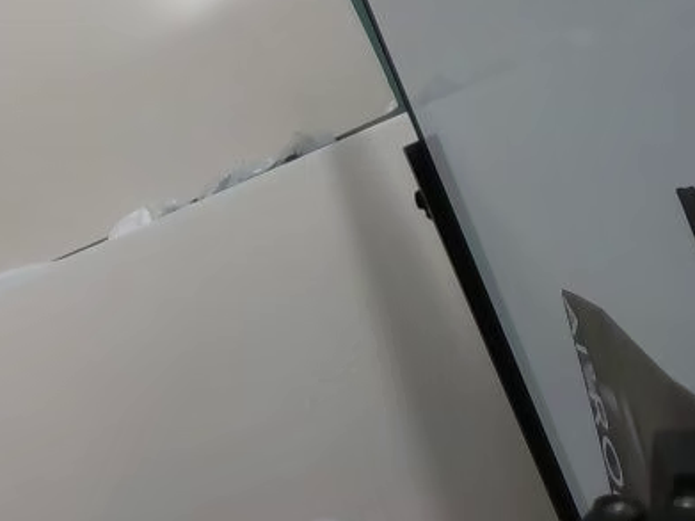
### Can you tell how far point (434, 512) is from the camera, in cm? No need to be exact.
112 centimetres

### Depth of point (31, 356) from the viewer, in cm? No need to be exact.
113 centimetres

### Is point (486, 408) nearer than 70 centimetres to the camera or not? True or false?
False

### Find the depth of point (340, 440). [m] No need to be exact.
1.12 metres

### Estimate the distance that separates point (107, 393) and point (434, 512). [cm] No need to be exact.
36 centimetres

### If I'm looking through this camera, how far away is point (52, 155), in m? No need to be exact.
1.27 metres

